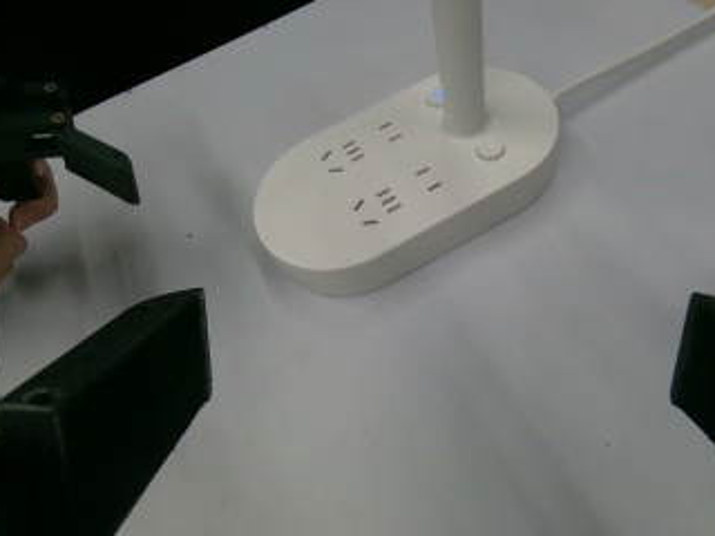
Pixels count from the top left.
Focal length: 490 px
**Question:** Tell me the distance between point (101,219) and point (14,159). Use mm. Reply in plain English.
**Answer:** Somewhere around 113 millimeters.

**Question:** Of point (519,418) and point (445,139), which has the smaller depth? Reply in plain English.
**Answer:** Going with point (519,418).

**Question:** Next, the distance between point (445,139) and point (278,179). Use mm. Reply in plain English.
**Answer:** Looks like 97 millimeters.

